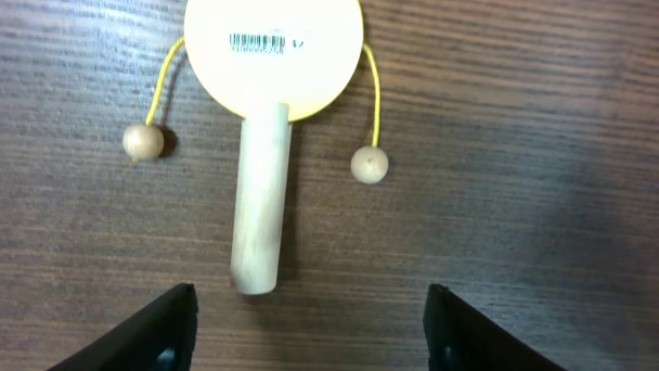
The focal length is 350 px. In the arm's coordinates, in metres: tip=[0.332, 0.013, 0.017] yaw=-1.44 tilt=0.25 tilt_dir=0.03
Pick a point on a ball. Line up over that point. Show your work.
Ball: at (371, 161)
Going straight down, the gripper lands at: (307, 252)
Offset right in the picture ~ 0.020 m
Offset up in the picture ~ 0.035 m
Picture right, in the arm's axes = (cos(yaw), sin(yaw)) = (cos(-1.44), sin(-1.44)) = (0.130, -0.991)
Picture up, in the arm's axes = (-sin(yaw), cos(yaw)) = (0.991, 0.130)
Move = offset right * picture right + offset up * picture up = 0.020 * (0.130, -0.991) + 0.035 * (0.991, 0.130) = (0.037, -0.015) m
Goal = tip + move = (0.332, 0.013) + (0.037, -0.015) = (0.369, -0.002) m
Length of the move = sqrt(0.037**2 + (-0.015)**2) = 0.040 m
Lined up before moving (within 0.02 m)? 0.040 >= 0.02, so no
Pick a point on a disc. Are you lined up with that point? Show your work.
Disc: at (274, 29)
Going straight down, the gripper lands at: (307, 252)
Offset right in the picture ~ -0.011 m
Offset up in the picture ~ 0.073 m
Picture right, in the arm's axes = (cos(yaw), sin(yaw)) = (cos(-1.44), sin(-1.44)) = (0.130, -0.991)
Picture up, in the arm's axes = (-sin(yaw), cos(yaw)) = (0.991, 0.130)
Move = offset right * picture right + offset up * picture up = -0.011 * (0.130, -0.991) + 0.073 * (0.991, 0.130) = (0.071, 0.020) m
Goal = tip + move = (0.332, 0.013) + (0.071, 0.020) = (0.403, 0.033) m
Length of the move = sqrt(0.071**2 + 0.020**2) = 0.074 m
Lined up (within 0.02 m)? 0.074 >= 0.02, so no
